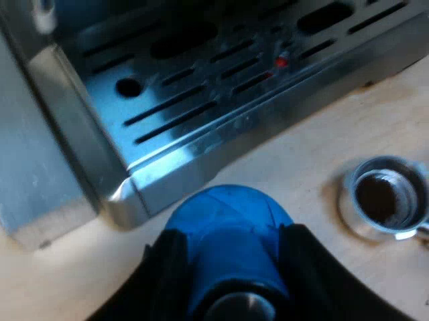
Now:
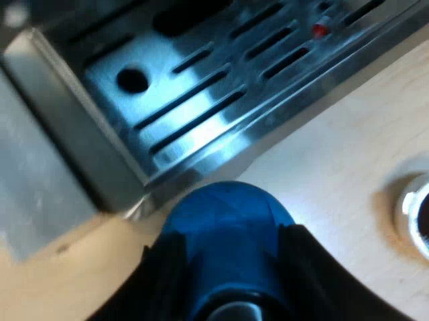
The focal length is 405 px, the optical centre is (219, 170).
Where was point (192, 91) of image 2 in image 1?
[175, 99]
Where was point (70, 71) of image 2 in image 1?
[78, 77]
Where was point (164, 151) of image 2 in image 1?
[147, 143]
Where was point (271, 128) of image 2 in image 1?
[238, 132]
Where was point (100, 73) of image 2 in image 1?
[103, 80]
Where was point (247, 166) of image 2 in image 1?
[219, 169]
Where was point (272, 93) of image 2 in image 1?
[241, 105]
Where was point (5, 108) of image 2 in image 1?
[20, 103]
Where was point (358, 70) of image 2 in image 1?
[313, 94]
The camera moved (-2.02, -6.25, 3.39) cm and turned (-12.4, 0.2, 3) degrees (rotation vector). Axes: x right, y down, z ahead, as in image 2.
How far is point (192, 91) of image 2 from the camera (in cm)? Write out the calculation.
Match in image 1: (175, 99)
Lens distortion: small
With the camera's turn undone = (175, 99) rotated by (12.4, -0.2, -3) degrees = (164, 6)
Shift in y = 6 - 91 = -85 px
Pixels from centre = 6 - 170 = -164 px
Depth = (focal length * move down - pixels from centre * move ahead) / shift = (405 * (-6.25) - (-164) * 3.39) / (-85) = (-2531.25 - (-555.96)) / (-85) = -1975.29 / (-85) = 23.2 cm
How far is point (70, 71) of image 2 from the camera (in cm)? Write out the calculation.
Match in image 1: (78, 77)
Lens distortion: small
With the camera's turn undone = (78, 77) rotated by (12.4, -0.2, -3) degrees = (58, -13)
Shift in y = -13 - 71 = -84 px
Pixels from centre = -13 - 170 = -183 px
Depth = (focal length * move down - pixels from centre * move ahead) / shift = (405 * (-6.25) - (-183) * 3.39) / (-84) = (-2531.25 - (-620.37)) / (-84) = -1910.88 / (-84) = 22.7 cm
